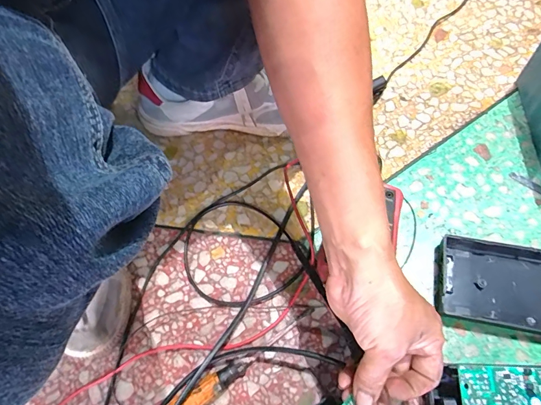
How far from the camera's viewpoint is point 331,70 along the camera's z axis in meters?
0.256

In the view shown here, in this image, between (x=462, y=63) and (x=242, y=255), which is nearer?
(x=242, y=255)

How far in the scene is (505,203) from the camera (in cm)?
44.5

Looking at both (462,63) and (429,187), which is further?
(462,63)

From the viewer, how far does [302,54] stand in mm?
257

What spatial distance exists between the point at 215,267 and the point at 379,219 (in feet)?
0.745

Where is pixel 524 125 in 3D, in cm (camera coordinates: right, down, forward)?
(34.4, -10.4, 49.4)

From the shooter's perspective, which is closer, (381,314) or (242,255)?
(381,314)

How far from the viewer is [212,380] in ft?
1.179

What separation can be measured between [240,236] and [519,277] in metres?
0.318

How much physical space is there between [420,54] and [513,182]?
0.246m

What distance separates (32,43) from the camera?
142mm

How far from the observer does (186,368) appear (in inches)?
15.16

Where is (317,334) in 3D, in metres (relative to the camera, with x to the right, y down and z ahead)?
(0.049, 0.139, 0.391)

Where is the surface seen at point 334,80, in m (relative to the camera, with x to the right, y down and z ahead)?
(0.045, -0.085, 0.258)

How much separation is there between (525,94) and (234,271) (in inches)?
18.23

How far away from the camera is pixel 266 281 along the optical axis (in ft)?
1.389

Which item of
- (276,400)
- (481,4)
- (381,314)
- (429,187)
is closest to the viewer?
(381,314)

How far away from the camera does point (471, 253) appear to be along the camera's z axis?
1.359ft

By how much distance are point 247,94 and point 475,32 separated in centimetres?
40.0

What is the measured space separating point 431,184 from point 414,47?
0.827 feet

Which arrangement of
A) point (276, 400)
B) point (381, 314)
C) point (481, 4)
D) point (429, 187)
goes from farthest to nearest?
point (481, 4) > point (429, 187) > point (276, 400) > point (381, 314)

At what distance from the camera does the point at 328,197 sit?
282 mm
